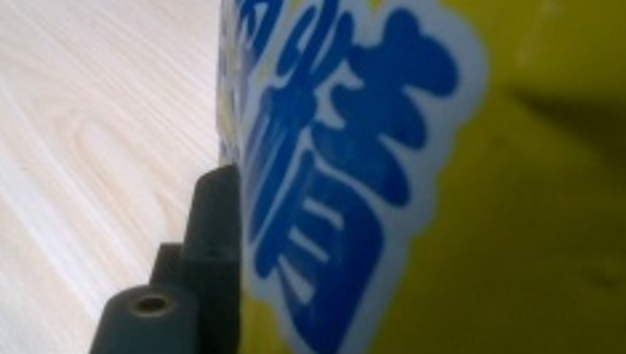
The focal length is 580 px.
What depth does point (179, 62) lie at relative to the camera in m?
0.422

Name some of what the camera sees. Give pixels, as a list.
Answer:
- pouch (563,184)

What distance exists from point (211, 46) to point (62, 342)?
31.6 cm

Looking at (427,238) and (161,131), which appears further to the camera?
(161,131)

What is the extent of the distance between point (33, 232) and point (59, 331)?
52mm

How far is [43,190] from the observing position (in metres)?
0.255

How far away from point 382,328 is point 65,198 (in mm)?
236

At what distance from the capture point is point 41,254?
8.87 inches

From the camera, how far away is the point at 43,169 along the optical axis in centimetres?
26.6

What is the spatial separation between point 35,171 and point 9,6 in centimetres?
19.3

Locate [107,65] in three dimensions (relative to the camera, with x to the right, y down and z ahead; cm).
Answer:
(-13.8, -7.5, 37.6)

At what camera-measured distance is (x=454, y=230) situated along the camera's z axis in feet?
0.168

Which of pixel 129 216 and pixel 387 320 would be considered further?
pixel 129 216

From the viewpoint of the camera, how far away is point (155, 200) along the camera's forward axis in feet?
0.928

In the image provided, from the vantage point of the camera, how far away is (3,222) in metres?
0.231

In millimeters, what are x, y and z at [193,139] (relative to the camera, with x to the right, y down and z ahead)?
(-72, -22, 342)

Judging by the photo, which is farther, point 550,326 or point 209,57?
point 209,57

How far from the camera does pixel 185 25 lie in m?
0.482
